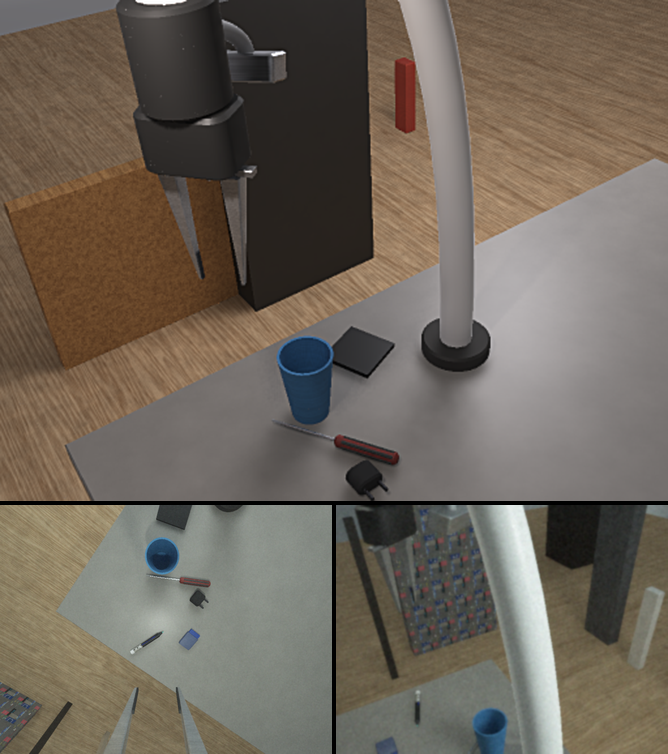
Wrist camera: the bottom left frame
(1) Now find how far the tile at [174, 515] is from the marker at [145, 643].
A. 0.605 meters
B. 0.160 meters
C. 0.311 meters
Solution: C
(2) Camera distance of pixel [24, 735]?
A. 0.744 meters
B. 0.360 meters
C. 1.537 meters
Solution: C
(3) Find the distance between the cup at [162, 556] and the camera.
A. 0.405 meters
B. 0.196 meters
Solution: A
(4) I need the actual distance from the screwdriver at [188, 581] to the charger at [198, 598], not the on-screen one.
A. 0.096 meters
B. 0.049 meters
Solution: B
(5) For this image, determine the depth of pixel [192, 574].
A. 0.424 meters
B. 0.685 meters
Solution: A
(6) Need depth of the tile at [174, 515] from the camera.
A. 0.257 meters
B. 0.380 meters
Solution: B
